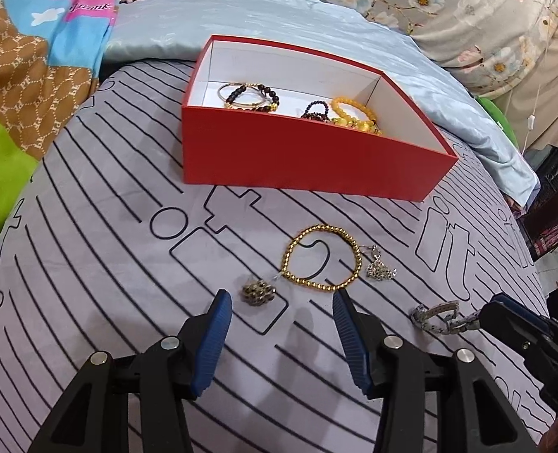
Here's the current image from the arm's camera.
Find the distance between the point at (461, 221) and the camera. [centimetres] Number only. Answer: 24.0
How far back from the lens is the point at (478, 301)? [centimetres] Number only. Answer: 18.4
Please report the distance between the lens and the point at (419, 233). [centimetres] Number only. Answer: 20.7
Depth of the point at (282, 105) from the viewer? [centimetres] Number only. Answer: 26.8
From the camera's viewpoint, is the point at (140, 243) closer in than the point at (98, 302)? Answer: no
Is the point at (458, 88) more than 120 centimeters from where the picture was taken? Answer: no
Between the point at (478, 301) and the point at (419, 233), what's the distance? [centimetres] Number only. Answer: 9.7
